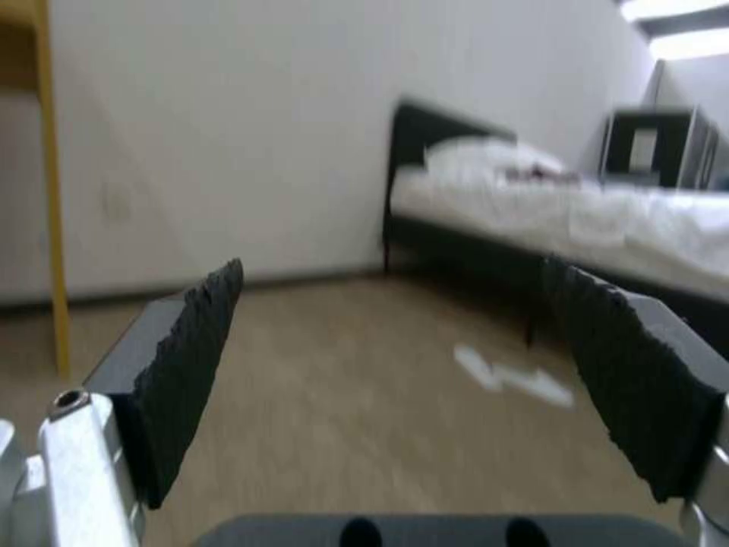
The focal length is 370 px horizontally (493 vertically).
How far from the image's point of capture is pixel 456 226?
187.7 cm

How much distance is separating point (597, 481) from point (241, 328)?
3.957ft

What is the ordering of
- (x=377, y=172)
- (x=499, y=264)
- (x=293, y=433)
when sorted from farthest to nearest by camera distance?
(x=377, y=172), (x=499, y=264), (x=293, y=433)

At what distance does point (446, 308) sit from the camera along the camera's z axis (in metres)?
1.97

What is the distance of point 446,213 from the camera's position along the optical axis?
6.226 ft

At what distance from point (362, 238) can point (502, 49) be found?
1.52 m

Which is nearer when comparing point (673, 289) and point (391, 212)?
point (673, 289)

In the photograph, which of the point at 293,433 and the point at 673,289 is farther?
the point at 673,289

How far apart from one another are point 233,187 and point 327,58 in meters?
0.67

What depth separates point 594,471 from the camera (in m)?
0.96

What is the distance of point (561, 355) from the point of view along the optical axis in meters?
1.58

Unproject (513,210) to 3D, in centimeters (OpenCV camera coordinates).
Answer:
(64.9, -21.3, 163.2)

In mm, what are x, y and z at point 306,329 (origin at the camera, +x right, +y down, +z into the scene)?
(-242, 167, 1515)

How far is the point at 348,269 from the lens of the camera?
218.4 cm

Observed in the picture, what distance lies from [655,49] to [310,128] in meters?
4.86

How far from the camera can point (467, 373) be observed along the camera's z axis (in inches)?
53.11

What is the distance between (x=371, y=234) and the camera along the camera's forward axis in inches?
88.56

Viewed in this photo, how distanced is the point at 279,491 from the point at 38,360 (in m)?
0.83

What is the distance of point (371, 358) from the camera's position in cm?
136.8

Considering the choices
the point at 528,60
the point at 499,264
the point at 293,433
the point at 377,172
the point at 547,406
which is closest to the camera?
the point at 293,433

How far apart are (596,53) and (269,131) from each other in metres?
3.42

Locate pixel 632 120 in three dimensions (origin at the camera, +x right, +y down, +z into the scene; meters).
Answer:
(2.767, -1.200, 3.838)
